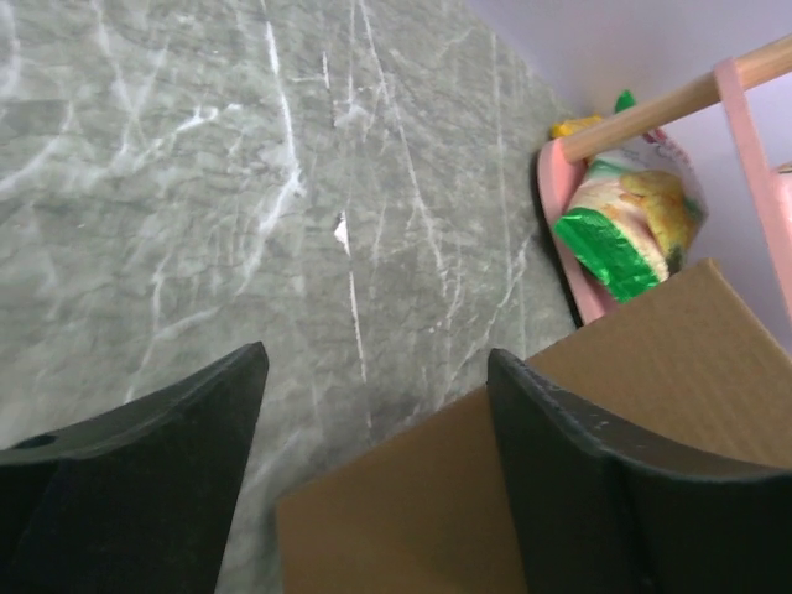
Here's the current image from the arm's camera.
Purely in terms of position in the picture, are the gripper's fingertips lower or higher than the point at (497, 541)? The gripper's fingertips are higher in the picture.
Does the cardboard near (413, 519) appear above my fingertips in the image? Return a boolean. False.
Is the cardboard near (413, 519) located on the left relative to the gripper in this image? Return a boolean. false
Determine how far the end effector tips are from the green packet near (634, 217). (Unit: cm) Something like 40 centimetres.
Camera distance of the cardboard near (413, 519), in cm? Estimated at 16 centimetres.
